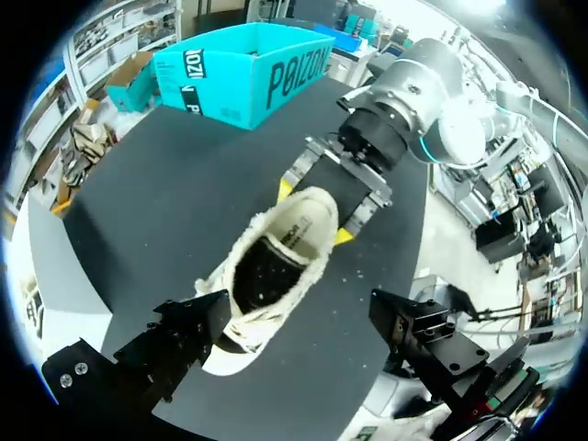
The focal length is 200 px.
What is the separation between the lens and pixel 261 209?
0.905ft

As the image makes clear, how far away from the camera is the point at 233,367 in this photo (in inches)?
6.46

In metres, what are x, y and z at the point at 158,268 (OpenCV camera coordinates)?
(-0.191, 0.058, 0.209)

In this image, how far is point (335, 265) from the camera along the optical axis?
27.0 cm

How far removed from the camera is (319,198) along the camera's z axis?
9.80 inches

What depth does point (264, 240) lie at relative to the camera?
17.8 centimetres

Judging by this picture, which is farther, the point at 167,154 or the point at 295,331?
the point at 167,154

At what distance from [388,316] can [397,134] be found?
168 millimetres

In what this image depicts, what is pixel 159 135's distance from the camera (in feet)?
0.93

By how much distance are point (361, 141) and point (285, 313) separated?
0.17 m

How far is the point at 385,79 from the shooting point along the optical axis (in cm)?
17.7

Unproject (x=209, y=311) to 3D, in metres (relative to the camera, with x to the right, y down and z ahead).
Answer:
(-0.041, 0.039, 0.077)

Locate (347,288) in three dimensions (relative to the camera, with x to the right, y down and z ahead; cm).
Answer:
(6.9, 8.8, 26.2)

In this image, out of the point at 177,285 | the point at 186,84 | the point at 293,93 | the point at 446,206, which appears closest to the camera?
the point at 177,285

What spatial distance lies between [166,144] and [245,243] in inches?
11.34

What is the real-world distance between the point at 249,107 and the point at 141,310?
35.4 cm

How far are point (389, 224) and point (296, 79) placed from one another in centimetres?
37.1

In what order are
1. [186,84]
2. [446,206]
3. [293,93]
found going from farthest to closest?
[446,206] → [293,93] → [186,84]

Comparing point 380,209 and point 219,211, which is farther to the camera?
point 380,209

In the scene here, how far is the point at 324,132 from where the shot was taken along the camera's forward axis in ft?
1.22

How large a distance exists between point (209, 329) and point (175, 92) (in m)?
0.46

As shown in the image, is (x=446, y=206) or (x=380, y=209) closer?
(x=380, y=209)

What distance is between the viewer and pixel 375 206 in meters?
0.23
